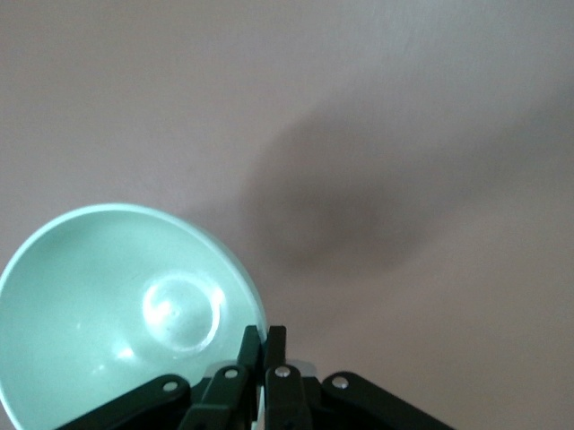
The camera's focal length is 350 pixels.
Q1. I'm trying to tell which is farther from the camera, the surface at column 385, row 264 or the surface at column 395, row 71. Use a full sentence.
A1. As for the surface at column 385, row 264 and the surface at column 395, row 71, the farther away is the surface at column 385, row 264.

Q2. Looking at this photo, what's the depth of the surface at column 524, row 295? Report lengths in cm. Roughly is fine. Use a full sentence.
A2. The distance between the lens and the surface at column 524, row 295 is 28 centimetres.

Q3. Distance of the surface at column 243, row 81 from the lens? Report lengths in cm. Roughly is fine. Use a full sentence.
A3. The surface at column 243, row 81 appears at a camera distance of 26 centimetres.

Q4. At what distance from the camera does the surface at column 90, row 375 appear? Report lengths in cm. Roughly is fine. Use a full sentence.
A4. As far as I can tell, the surface at column 90, row 375 is 19 centimetres from the camera.

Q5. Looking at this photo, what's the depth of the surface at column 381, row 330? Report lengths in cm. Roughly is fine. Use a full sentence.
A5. The surface at column 381, row 330 has a depth from the camera of 30 centimetres.

